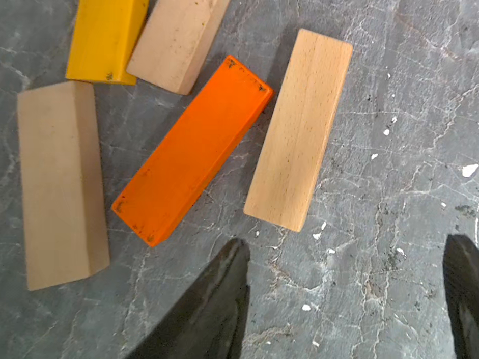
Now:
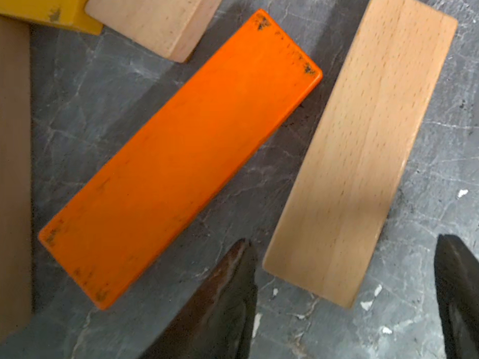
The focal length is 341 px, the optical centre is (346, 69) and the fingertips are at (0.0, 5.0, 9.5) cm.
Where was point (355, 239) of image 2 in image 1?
[298, 188]
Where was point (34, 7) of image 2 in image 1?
[97, 73]
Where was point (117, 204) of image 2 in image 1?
[154, 184]
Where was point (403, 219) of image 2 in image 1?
[336, 178]
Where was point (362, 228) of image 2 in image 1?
[301, 181]
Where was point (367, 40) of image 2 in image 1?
[295, 65]
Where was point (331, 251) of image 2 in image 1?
[283, 197]
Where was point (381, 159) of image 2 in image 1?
[310, 137]
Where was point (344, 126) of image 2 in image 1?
[286, 120]
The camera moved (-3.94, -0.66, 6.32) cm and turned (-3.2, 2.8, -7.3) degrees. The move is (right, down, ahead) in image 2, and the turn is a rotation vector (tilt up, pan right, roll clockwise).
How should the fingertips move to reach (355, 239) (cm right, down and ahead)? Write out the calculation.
Same point in image 1: (298, 188)
Lens distortion: small
With the camera's turn undone = (298, 188) rotated by (3.2, -2.8, 7.3) degrees = (268, 160)
Disparity in x = 268 - 355 = -87 px
Pixels from centre = 268 - 346 = -78 px
Depth = (focal length * move right - pixels from centre * move ahead) / disparity = (341 * (-3.94) - (-78) * 6.32) / (-87) = (-1343.54 - (-492.96)) / (-87) = -850.58 / (-87) = 9.8 cm
Right of the camera ≈ 0.3 cm
Down from the camera ≈ 4.5 cm
Offset = (right, down, depth) - fingertips = (0.3, 4.5, 9.8) - (0.0, 5.0, 9.5) = (0.3, -0.5, 0.3) cm
Between the fingers? yes
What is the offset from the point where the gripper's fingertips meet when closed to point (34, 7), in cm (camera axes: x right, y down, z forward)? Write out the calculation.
Same point in image 1: (97, 73)
Lens distortion: small
With the camera's turn undone = (97, 73) rotated by (3.2, -2.8, 7.3) degrees = (72, 20)
Disparity in x = 72 - 34 = 38 px
Pixels from centre = 72 - 346 = -274 px
Depth = (focal length * move right - pixels from centre * move ahead) / disparity = (341 * (-3.94) - (-274) * 6.32) / 38 = (-1343.54 - (-1731.68)) / 38 = 388.14 / 38 = 10.2 cm
Right of the camera = (x - centre x) * depth / focal length = (34 - 346) * 10.2 / 341 = -9.3 cm
Down from the camera = (y - centre y) * depth / focal length = (7 - 69) * 10.2 / 341 = -1.9 cm
Offset = (right, down, depth) - fingertips = (-9.3, -1.9, 10.2) - (0.0, 5.0, 9.5) = (-9.3, -6.9, 0.7) cm
Between the fingers? no
